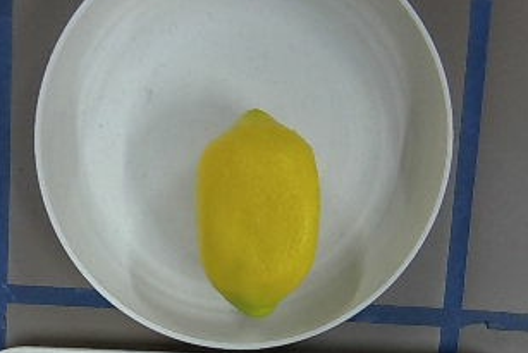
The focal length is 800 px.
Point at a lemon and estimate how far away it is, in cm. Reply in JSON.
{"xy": [260, 210], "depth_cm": 35.3}
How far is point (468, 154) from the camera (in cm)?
40.4
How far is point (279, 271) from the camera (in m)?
0.357
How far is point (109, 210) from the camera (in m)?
0.402
